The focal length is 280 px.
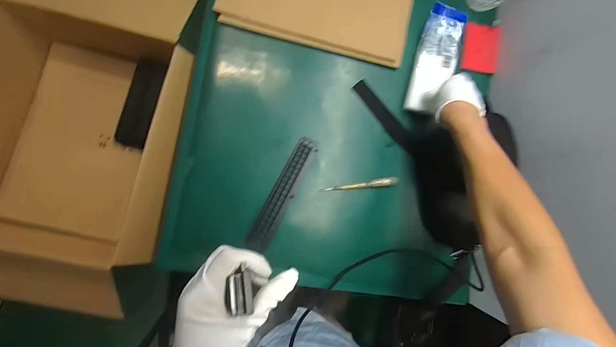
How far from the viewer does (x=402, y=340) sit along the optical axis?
1.09 metres

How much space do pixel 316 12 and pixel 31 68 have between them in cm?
78.9

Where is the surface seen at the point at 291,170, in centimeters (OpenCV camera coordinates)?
(-3.2, -0.7, 53.2)

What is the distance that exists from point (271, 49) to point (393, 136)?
0.32 meters

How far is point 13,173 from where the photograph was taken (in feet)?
2.41

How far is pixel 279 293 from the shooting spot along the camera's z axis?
24.7 cm

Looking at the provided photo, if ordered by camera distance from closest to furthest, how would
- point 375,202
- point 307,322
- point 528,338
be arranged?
point 528,338
point 307,322
point 375,202

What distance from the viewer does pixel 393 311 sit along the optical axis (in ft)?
3.66

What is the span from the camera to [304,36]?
1.967 ft

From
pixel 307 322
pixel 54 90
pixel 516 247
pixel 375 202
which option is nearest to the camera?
pixel 516 247

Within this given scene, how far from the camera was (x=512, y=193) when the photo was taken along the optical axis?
0.31m

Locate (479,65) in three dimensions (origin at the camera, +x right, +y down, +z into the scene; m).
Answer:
(0.390, -0.245, 0.627)

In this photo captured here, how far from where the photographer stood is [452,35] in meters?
0.57

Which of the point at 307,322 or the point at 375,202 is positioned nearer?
the point at 307,322

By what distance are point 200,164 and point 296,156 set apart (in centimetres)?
18.8

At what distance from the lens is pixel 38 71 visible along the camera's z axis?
0.77 meters

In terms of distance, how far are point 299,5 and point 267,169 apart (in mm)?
367

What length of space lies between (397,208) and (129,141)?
0.70 meters

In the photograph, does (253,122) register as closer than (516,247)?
No

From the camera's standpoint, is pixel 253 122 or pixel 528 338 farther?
pixel 253 122

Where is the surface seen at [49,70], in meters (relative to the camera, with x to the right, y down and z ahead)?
(-0.742, -0.295, 0.793)

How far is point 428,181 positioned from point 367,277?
0.745 ft

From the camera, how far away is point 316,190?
0.59m
